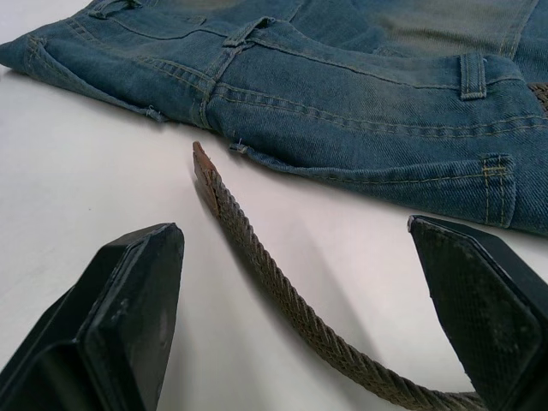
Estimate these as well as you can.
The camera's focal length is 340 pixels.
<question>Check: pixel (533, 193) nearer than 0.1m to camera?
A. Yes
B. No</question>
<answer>B</answer>
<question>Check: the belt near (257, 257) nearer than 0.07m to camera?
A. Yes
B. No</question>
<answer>B</answer>
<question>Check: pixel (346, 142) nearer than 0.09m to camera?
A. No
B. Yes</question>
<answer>A</answer>
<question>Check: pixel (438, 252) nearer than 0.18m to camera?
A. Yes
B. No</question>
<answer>A</answer>
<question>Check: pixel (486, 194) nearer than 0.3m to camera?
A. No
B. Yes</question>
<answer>B</answer>
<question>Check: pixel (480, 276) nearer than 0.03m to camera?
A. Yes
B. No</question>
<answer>B</answer>
